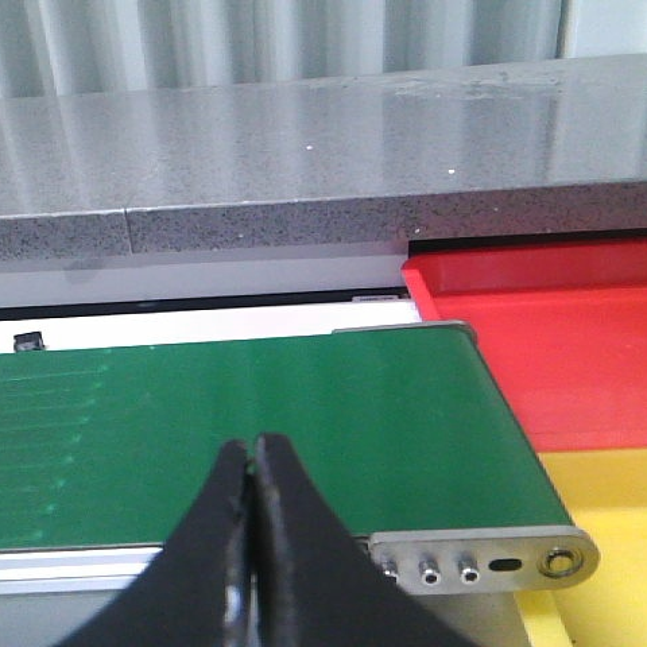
Q1. Along the approach axis only, how far from the fingertips to the red tray located at (580, 322), in millimetres? Use a full sentence.
A1. The red tray located at (580, 322) lies ahead of the gripper tips, along the gripper axis, by 364 mm.

Q2. What is the Euclidean distance from the gripper fingertips to the yellow tray located at (624, 495), in millimetres? Use a full sentence.
A2. The gap between the jaw tips and the yellow tray located at (624, 495) is about 287 mm.

Q3. gripper has to go left to reach the red tray located at (580, 322)? Yes or no?
A3. no

